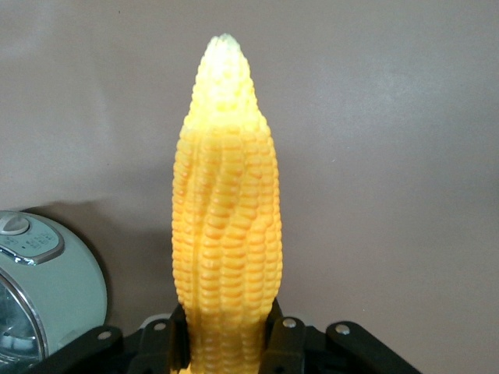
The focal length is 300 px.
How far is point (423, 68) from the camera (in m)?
0.359
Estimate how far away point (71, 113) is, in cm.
41.9
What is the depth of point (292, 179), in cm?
40.2
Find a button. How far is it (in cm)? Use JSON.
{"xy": [14, 224], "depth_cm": 38.6}
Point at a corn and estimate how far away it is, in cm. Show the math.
Position in the image: (226, 224)
Edges: (173, 204), (278, 204)
Apparent span = 278 − 173 = 105 px
Real span ≈ 4.2 cm
Distance = focal length × real span ÷ apparent span = 300 × 4.2 ÷ 105 = 12.0 cm
